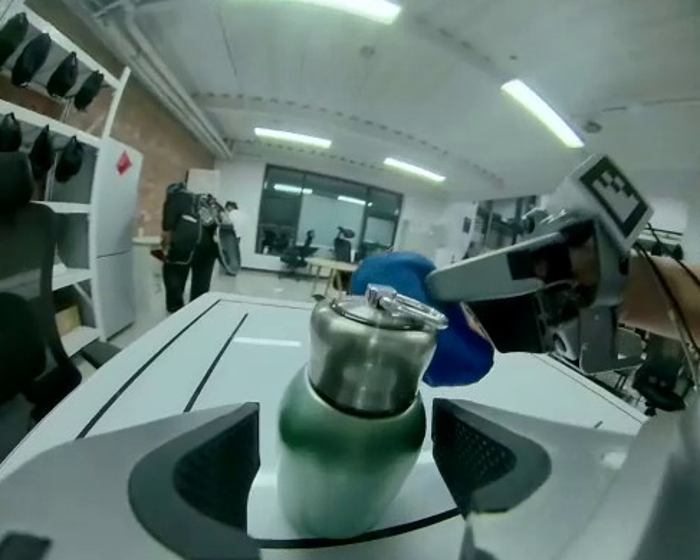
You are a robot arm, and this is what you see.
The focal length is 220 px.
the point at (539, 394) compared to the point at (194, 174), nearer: the point at (539, 394)
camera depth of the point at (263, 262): 15.7 ft
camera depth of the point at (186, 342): 0.8 ft
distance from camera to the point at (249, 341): 1.0 ft
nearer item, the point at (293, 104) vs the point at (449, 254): the point at (293, 104)
